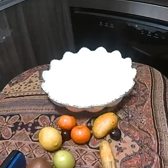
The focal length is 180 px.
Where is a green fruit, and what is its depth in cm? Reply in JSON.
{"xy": [63, 161], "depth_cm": 35.8}
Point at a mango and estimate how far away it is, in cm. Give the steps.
Location: (103, 124)
Edges: (92, 134), (116, 115)
Size in the image = √((116 − 92)² + (134 − 115)²) = 31 px
Physical size ≈ 7.5 cm
Depth = focal length × physical size ÷ size in the image = 180 × 7.5 ÷ 31 = 43.5 cm
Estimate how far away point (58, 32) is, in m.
0.823
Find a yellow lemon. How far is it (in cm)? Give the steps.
Location: (50, 138)
Edges: (50, 126), (50, 151)
Size in the image = 151 − 126 = 25 px
Physical size ≈ 5.9 cm
Depth = focal length × physical size ÷ size in the image = 180 × 5.9 ÷ 25 = 42.5 cm
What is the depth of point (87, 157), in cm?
40.1
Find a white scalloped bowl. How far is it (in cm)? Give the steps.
Location: (89, 81)
Edges: (42, 79), (134, 79)
Size in the image = 134 − 42 = 92 px
Physical size ≈ 27.6 cm
Depth = focal length × physical size ÷ size in the image = 180 × 27.6 ÷ 92 = 54.0 cm
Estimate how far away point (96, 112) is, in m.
0.503
